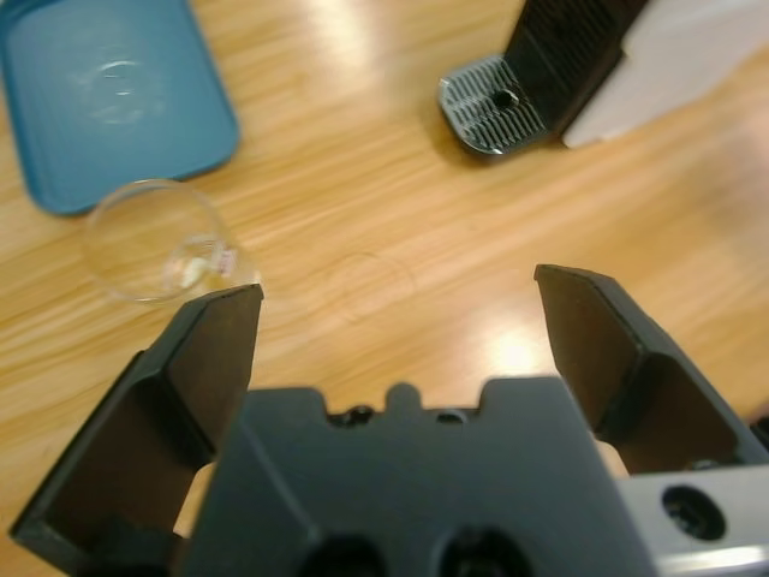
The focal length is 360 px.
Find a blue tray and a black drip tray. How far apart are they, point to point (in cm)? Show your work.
Blue tray: at (115, 96), depth ≈ 29.7 cm
Black drip tray: at (489, 113), depth ≈ 29.9 cm
Offset across the image ≈ 31.7 cm
Depth offset = 29.9 − 29.7 = 0.2 cm
Straight-line distance = √(offset across the image² + depth offset²) = √(31.7² + 0.2²) = 31.7 cm
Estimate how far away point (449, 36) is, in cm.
33.9
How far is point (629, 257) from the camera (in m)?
0.315
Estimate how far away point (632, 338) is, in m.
0.075
